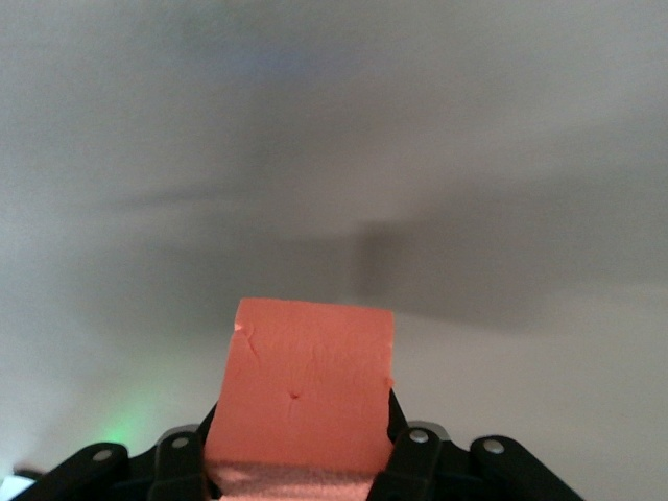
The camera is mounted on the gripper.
Is it the point at (x=149, y=317) or the point at (x=384, y=63) that's closer to the camera?
Answer: the point at (x=384, y=63)
What's the depth to the point at (x=543, y=182)?
Answer: approx. 0.176 meters
Depth reading at the point at (x=609, y=36)?
Answer: approx. 0.139 meters
how far away is the point at (x=287, y=211) from the camera in this shot
Answer: approx. 0.209 meters
If you measured straight from the point at (x=384, y=63) to the point at (x=609, y=36) with a ruler, what would you get?
Answer: approx. 0.079 meters
